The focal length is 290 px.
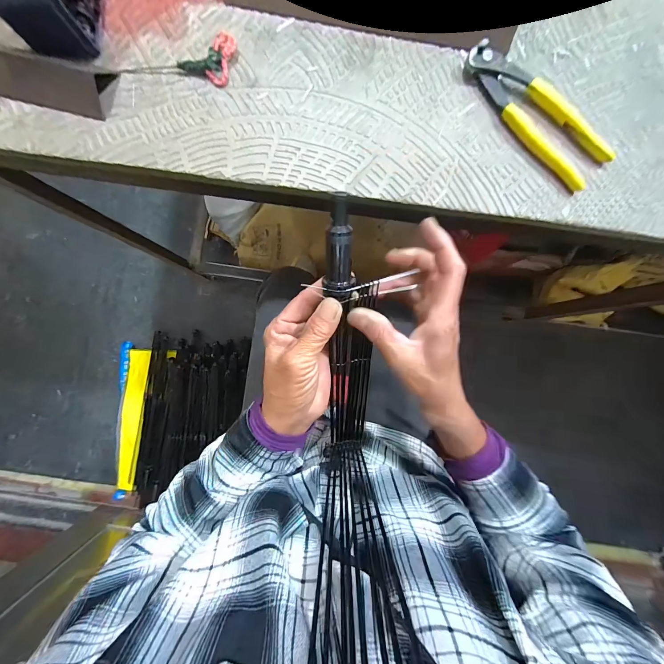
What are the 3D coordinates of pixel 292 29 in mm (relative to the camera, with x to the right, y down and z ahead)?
(-40, -303, 291)

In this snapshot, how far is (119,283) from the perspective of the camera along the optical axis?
108.2cm

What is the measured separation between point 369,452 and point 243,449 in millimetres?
186

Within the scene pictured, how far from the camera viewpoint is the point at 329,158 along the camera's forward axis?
0.929ft

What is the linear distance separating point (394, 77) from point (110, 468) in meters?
1.449

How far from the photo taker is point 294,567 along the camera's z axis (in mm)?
186

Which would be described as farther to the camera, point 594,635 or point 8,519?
point 8,519

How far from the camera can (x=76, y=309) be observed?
3.721ft

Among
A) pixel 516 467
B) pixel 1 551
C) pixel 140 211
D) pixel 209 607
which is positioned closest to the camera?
pixel 209 607

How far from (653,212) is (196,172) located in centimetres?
45.5

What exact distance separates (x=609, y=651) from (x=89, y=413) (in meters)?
1.436

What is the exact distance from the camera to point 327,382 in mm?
251

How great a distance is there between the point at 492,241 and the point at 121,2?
749 millimetres

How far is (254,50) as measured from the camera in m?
0.290

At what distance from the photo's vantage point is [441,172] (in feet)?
0.930

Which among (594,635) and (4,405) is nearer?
(594,635)

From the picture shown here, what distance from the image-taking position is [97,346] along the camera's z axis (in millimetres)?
1150

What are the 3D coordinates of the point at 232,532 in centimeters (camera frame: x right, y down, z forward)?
(-7.1, 14.3, 20.6)

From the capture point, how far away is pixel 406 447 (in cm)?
42.6

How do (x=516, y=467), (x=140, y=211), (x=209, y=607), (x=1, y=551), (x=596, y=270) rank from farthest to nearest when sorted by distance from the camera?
(x=1, y=551), (x=140, y=211), (x=596, y=270), (x=516, y=467), (x=209, y=607)

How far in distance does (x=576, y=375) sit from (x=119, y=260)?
2097 millimetres

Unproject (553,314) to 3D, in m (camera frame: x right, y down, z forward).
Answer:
(0.773, -0.061, 1.013)

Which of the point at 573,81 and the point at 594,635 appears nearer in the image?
the point at 594,635
